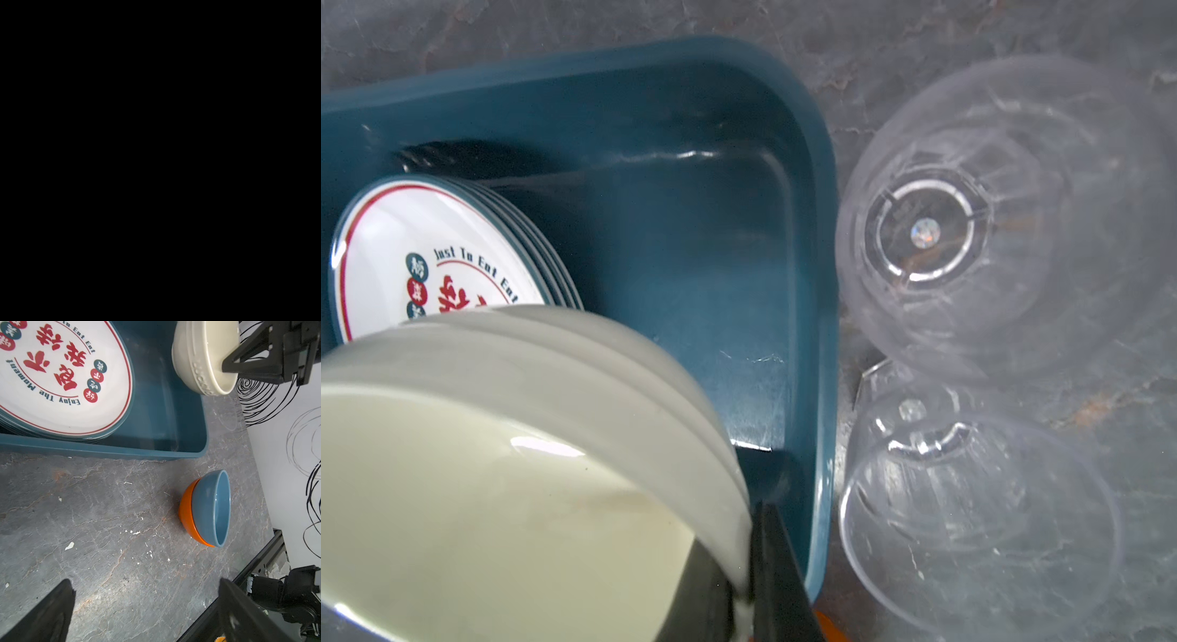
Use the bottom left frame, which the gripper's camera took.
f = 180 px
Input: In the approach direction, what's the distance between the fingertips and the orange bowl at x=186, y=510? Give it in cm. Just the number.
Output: 18.0
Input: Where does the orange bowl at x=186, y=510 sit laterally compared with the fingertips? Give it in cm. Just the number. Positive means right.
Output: 6.7
